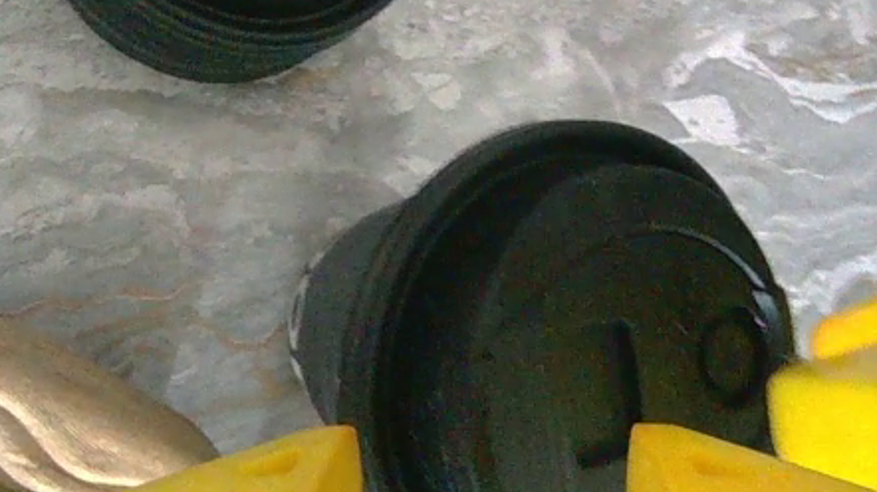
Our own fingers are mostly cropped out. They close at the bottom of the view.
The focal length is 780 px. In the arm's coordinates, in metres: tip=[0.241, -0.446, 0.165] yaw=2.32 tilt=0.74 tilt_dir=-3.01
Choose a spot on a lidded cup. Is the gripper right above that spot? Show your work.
Lidded cup: pixel (572, 375)
Spot straight below the gripper: (422, 438)
Gap right in the image ≈ 0.022 m
Gap up in the image ≈ 0.008 m
Image right, in the arm's axes = (cos(yaw), sin(yaw)) = (cos(2.32), sin(2.32)) = (-0.681, 0.732)
Image up, in the arm's axes = (-sin(yaw), cos(yaw)) = (-0.732, -0.681)
Move = gap right × image right + gap up × image up = 0.022 × (-0.681, 0.732) + 0.008 × (-0.732, -0.681) = (-0.021, 0.011) m
Target = tip + move = (0.241, -0.446) + (-0.021, 0.011) = (0.220, -0.435) m
Length of the move = √((-0.021)² + 0.011²) = 0.024 m
Lined up (within 0.02 m)? 0.024 ≥ 0.02, so no
